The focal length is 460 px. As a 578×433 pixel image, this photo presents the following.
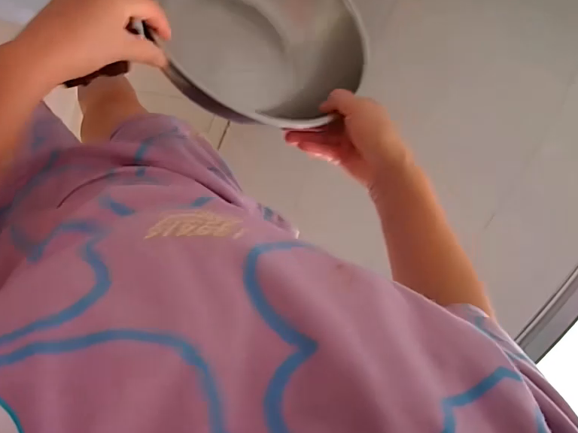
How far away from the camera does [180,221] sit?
0.821 ft

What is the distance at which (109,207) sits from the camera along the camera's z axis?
0.886 feet

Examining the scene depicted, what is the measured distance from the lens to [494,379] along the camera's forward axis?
0.206 meters

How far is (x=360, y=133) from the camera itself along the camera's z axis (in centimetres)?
44.1

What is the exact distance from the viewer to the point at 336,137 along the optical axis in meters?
0.490

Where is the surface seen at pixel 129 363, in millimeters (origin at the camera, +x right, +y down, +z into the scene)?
(-57, 56, 158)

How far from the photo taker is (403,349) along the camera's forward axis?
20.6 centimetres

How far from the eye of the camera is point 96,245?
22.9 centimetres

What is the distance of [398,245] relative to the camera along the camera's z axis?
42.5 cm

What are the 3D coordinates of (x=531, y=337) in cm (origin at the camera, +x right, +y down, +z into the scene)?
(41.0, 20.5, 67.4)

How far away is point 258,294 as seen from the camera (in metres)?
0.217

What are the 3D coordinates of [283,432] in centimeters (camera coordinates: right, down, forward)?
(0.2, 8.8, 17.3)
